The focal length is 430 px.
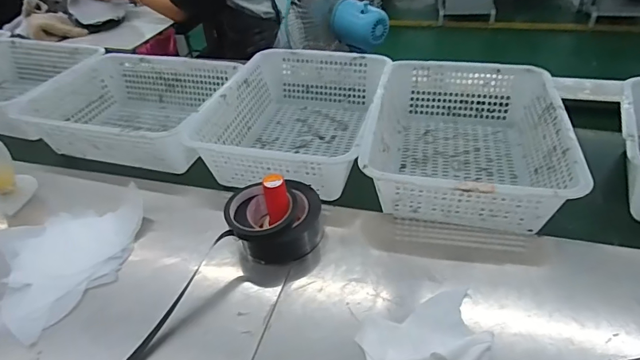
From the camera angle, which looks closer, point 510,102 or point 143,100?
point 510,102

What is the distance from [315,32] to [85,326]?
36.48 inches

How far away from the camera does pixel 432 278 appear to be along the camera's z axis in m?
0.550

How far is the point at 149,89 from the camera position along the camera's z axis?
1036 millimetres

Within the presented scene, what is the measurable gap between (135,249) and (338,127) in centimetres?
46.5

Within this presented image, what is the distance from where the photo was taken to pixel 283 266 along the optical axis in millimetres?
590

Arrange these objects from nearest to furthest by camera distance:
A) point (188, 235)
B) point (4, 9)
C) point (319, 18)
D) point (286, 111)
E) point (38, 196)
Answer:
point (188, 235), point (38, 196), point (286, 111), point (319, 18), point (4, 9)

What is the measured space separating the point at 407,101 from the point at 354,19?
0.354 metres

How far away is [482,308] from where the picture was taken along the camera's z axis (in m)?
0.511

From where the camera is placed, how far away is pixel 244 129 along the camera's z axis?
0.890 m

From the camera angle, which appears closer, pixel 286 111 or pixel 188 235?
pixel 188 235

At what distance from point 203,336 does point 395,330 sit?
9.04 inches

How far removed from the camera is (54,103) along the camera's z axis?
0.924 meters

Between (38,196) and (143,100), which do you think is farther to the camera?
(143,100)

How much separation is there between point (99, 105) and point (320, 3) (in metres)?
0.626

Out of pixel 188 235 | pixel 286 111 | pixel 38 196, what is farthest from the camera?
pixel 286 111

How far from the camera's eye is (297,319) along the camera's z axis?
0.522m

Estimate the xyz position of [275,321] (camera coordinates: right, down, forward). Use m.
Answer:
(-0.054, 0.173, 0.525)

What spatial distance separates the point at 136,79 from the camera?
3.399ft

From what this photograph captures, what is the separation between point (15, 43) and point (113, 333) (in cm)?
104.6

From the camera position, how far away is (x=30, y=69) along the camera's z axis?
1220 millimetres

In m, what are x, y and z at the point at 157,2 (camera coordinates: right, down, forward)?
(-0.522, -0.574, 1.383)

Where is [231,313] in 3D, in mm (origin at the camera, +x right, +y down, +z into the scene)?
(-111, 168, 538)
